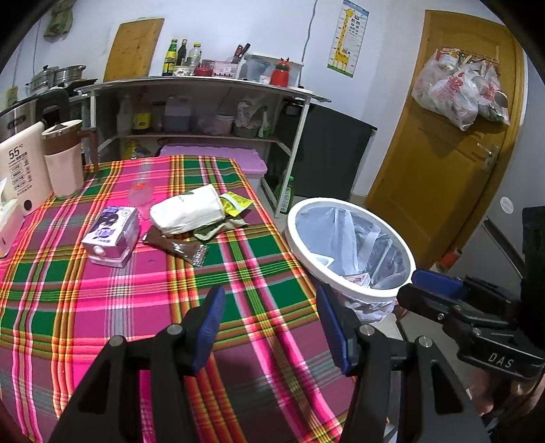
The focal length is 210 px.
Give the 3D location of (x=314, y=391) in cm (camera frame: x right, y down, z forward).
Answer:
(3.9, 13.5, 14.1)

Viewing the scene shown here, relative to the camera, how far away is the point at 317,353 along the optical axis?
17.1cm

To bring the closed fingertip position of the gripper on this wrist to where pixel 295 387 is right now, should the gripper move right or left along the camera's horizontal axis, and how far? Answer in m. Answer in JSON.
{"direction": "right", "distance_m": 0.022}

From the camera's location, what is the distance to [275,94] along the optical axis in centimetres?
109.9

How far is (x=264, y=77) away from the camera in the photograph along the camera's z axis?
34.42 inches

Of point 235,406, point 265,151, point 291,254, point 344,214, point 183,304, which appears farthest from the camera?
point 265,151

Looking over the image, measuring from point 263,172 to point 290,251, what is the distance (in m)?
0.737

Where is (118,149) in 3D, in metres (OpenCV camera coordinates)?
(-0.920, -0.518, 0.954)

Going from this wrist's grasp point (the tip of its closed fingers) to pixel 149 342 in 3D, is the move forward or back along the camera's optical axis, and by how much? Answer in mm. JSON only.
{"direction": "back", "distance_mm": 62}

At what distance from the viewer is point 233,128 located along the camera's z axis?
1.109 m

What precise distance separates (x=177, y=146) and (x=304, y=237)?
96.9 cm

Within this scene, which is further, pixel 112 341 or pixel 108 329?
pixel 108 329

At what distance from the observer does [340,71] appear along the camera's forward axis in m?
1.092

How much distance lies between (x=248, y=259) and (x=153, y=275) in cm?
11.3

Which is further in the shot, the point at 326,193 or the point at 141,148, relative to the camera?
the point at 326,193

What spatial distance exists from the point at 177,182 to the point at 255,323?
0.952 feet

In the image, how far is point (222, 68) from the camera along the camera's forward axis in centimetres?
87.8

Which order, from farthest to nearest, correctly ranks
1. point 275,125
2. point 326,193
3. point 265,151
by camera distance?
point 326,193
point 265,151
point 275,125

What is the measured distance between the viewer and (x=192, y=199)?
0.240 meters

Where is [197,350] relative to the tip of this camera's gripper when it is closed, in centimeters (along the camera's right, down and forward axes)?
(-2.8, 1.0, -6.1)

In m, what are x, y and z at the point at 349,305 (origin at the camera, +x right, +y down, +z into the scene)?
(0.104, 0.093, 0.247)

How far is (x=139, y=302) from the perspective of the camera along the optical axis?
169 mm

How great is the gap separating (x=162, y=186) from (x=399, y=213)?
150.3cm

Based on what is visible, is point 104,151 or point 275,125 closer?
point 104,151

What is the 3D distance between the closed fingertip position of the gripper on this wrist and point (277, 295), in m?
0.093

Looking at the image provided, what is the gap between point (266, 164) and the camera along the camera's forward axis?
1414 mm

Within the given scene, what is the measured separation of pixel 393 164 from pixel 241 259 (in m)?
1.557
